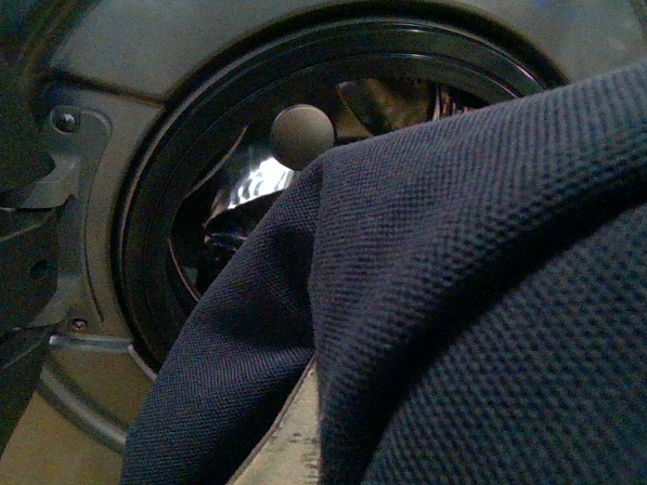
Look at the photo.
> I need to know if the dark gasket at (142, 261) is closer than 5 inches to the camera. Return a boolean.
false
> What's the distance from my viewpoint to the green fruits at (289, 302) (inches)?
no green fruits visible
